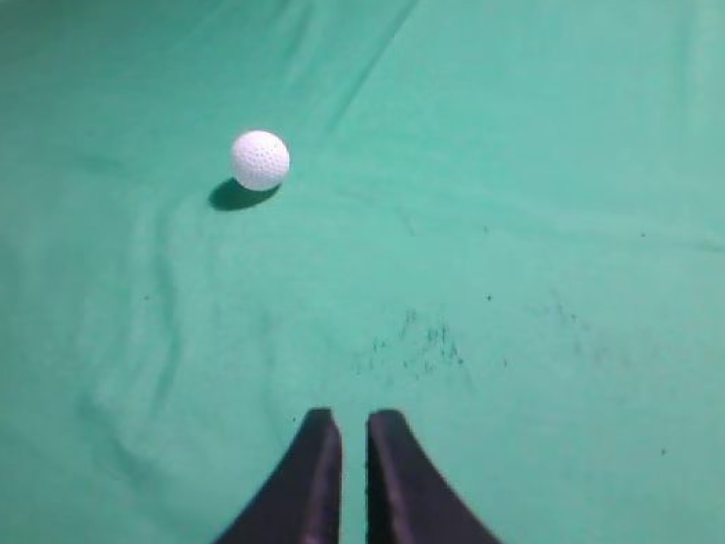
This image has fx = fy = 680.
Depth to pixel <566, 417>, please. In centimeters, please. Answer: About 31.9 centimeters from the camera.
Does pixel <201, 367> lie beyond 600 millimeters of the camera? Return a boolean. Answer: false
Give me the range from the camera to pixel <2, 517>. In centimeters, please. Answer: Pixel <2, 517> sits about 33.5 centimeters away.
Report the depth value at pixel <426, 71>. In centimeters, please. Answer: Depth: 55.0 centimeters.
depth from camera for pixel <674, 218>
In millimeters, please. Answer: 391 millimeters or so.
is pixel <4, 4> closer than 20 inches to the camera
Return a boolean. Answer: false
